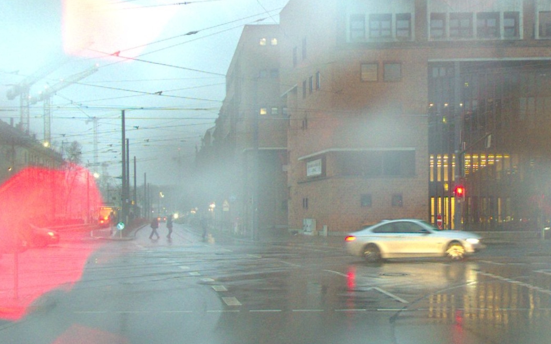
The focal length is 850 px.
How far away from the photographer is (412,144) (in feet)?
217

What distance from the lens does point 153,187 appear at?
58.1 metres

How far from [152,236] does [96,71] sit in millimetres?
56061

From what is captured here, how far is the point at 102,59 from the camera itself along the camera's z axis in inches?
458

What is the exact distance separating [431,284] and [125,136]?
34428mm

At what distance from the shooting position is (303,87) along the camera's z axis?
76.6m

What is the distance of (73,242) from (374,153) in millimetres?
25087

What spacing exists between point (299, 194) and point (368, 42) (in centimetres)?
1668

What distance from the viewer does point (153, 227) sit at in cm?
6672

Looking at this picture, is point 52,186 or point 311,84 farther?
point 311,84

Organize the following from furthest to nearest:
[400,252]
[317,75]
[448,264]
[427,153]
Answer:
1. [317,75]
2. [427,153]
3. [400,252]
4. [448,264]

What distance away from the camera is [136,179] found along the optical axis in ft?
190

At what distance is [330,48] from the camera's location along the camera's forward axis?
67145 mm

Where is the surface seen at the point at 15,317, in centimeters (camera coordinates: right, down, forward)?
(-390, 209, 1305)

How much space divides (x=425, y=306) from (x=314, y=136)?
45.8 metres

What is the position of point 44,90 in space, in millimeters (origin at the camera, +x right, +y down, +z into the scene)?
(-2963, -987, 11260)

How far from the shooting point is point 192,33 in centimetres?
2135

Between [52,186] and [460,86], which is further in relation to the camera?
[460,86]

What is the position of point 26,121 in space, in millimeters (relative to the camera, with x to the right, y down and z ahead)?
(-3203, -609, 11311)

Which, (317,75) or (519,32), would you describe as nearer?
(519,32)

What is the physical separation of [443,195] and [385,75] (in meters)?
10.00

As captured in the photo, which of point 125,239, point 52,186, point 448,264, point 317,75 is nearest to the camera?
point 52,186

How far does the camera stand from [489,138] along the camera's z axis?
5163 centimetres
